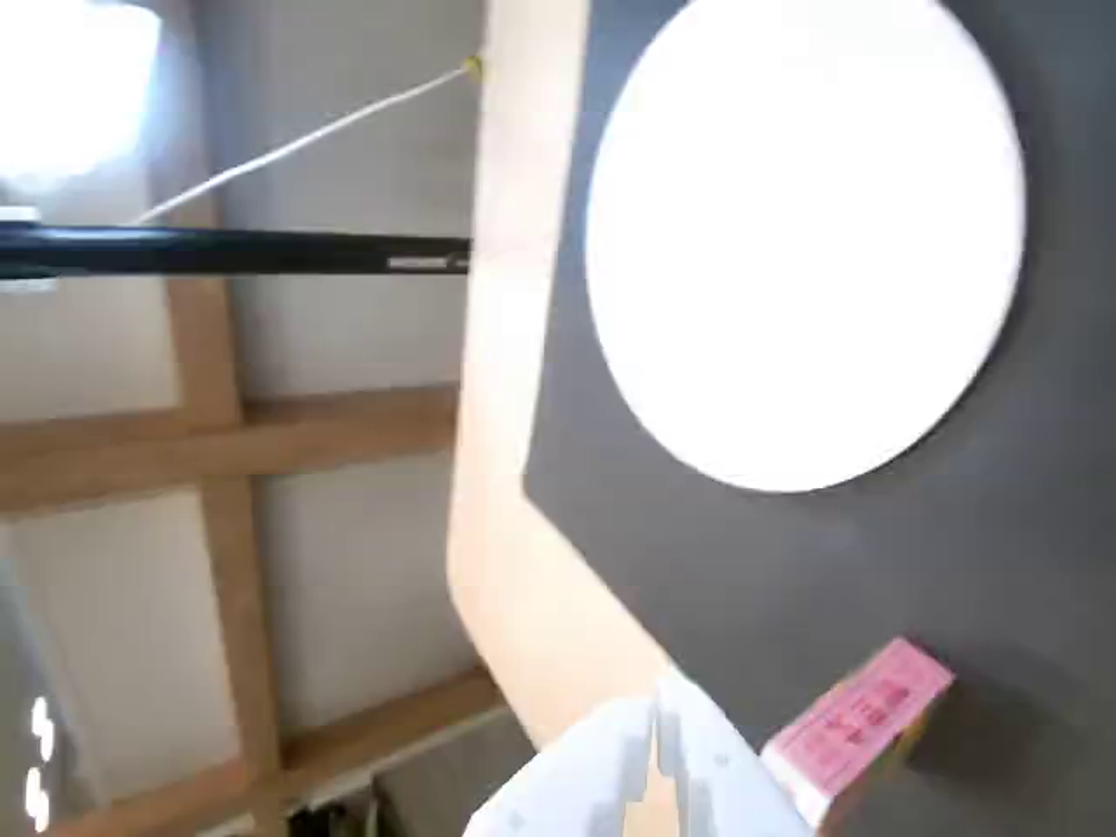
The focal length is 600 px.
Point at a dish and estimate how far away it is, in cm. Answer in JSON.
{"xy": [801, 236], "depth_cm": 21.4}
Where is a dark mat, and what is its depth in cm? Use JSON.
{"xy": [977, 574], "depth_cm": 18.9}
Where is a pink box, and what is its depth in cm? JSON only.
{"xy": [857, 728], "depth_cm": 18.3}
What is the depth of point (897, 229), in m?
0.188
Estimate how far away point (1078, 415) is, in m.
0.162
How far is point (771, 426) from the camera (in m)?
0.235
